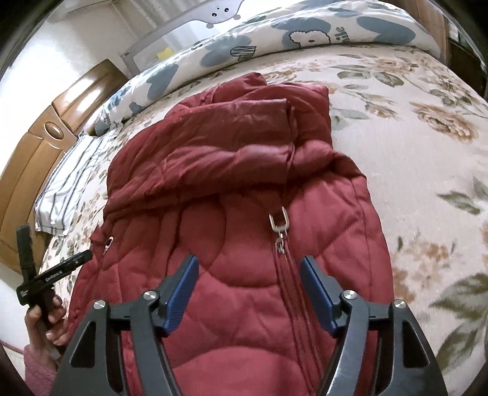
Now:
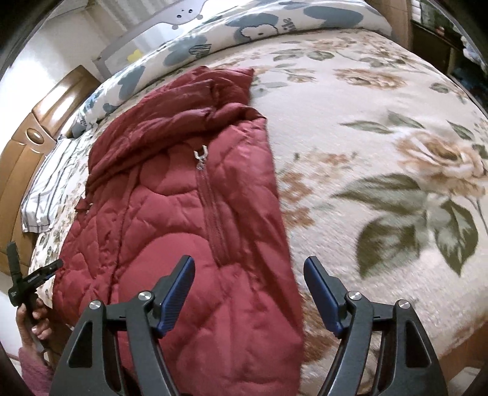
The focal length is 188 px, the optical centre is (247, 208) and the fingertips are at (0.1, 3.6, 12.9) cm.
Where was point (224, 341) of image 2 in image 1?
out of view
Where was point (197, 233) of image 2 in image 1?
[283, 354]
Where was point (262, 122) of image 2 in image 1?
[364, 186]
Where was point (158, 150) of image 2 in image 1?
[206, 195]
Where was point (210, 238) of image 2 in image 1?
[303, 365]
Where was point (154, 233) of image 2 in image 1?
[216, 341]
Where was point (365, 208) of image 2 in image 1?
[452, 318]
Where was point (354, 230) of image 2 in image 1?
[439, 342]
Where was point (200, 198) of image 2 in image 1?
[284, 301]
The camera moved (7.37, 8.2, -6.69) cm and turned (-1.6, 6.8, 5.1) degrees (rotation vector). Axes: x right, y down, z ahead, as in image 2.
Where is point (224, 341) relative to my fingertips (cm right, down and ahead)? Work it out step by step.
Same point in image 1: out of view, so can't triangulate
Estimated depth ≈ 10.3 cm
Right of the camera ≈ -1.5 cm
Down from the camera ≈ 8.9 cm
Offset = (right, down, depth) − fingertips = (-1.5, 8.9, 10.3) − (0.1, 3.6, 12.9) = (-1.6, 5.3, -2.6) cm
Between the fingers? no
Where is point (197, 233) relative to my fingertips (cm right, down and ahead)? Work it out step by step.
Same point in image 1: (283, 354)
Lens distortion: too large to triangulate
Estimated depth ≈ 18.0 cm
Right of the camera ≈ -5.0 cm
Down from the camera ≈ 2.4 cm
Offset = (right, down, depth) − fingertips = (-5.0, 2.4, 18.0) − (0.1, 3.6, 12.9) = (-5.1, -1.2, 5.1) cm
Between the fingers? no
